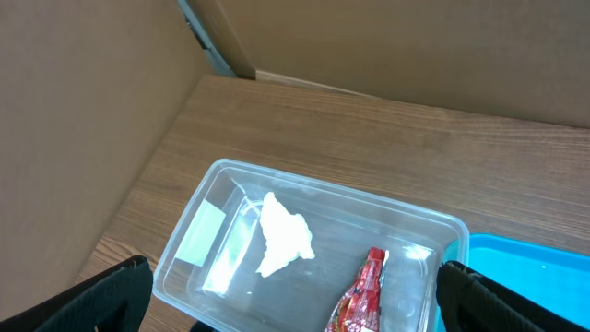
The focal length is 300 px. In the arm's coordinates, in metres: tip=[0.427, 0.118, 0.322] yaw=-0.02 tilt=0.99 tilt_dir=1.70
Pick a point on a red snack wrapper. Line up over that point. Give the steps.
Red snack wrapper: at (355, 314)
Spot straight below the gripper: (347, 319)
Gap right in the picture ≈ 0.009 m
Gap up in the picture ≈ 0.005 m
Picture right, in the arm's axes = (cos(yaw), sin(yaw)) = (cos(-0.02), sin(-0.02)) = (1.000, -0.020)
Picture up, in the arm's axes = (-sin(yaw), cos(yaw)) = (0.020, 1.000)
Move = gap right * picture right + gap up * picture up = 0.009 * (1.000, -0.020) + 0.005 * (0.020, 1.000) = (0.009, 0.005) m
New position = tip + move = (0.427, 0.118) + (0.009, 0.005) = (0.436, 0.123) m
Length of the move = sqrt(0.009^2 + 0.005^2) = 0.010 m
Lined up before moving (within 0.02 m)? 0.010 < 0.02, so yes
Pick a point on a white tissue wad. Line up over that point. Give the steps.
White tissue wad: at (286, 231)
Spot straight below the gripper: (347, 319)
Gap right in the picture ≈ -0.071 m
Gap up in the picture ≈ 0.104 m
Picture right, in the arm's axes = (cos(yaw), sin(yaw)) = (cos(-0.02), sin(-0.02)) = (1.000, -0.020)
Picture up, in the arm's axes = (-sin(yaw), cos(yaw)) = (0.020, 1.000)
Move = gap right * picture right + gap up * picture up = -0.071 * (1.000, -0.020) + 0.104 * (0.020, 1.000) = (-0.069, 0.105) m
New position = tip + move = (0.427, 0.118) + (-0.069, 0.105) = (0.358, 0.223) m
Length of the move = sqrt((-0.069)^2 + 0.105^2) = 0.126 m
Lined up before moving (within 0.02 m)? 0.126 >= 0.02, so no
